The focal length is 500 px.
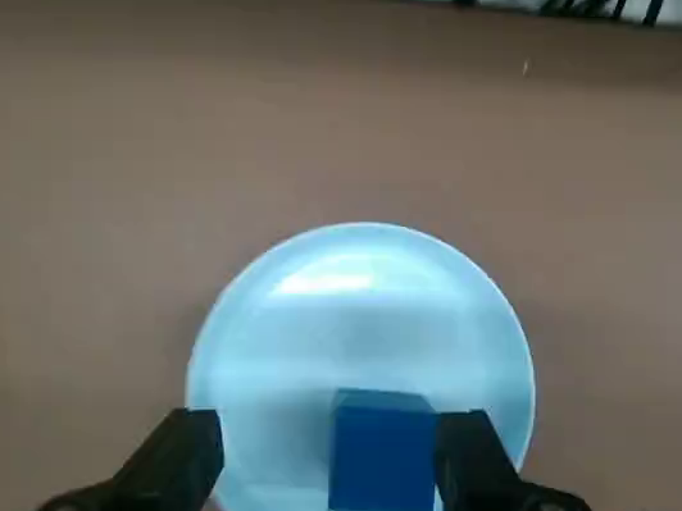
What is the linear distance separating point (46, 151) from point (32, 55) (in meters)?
0.055

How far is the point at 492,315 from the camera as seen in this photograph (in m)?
0.279

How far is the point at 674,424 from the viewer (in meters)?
0.289

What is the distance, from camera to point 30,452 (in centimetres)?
26.8

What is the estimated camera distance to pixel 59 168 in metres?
0.282

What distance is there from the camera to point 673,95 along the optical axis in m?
0.306

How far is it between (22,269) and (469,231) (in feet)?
0.825

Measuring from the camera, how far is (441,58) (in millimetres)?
299

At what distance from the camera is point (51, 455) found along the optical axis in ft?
0.882

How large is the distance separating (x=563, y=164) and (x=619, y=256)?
0.066 metres

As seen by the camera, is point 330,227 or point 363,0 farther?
point 363,0

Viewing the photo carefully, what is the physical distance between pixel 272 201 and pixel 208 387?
0.354 feet

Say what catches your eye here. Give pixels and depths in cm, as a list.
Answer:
- blue cube (382, 452): 23.3 cm

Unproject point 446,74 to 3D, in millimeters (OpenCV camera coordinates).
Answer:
(64, -109, 298)

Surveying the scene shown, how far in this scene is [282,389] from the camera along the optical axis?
27.4 centimetres

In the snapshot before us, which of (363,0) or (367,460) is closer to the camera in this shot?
(367,460)

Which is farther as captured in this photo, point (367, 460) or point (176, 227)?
point (176, 227)

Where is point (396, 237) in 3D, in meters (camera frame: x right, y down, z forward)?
(0.031, -0.010, 0.277)
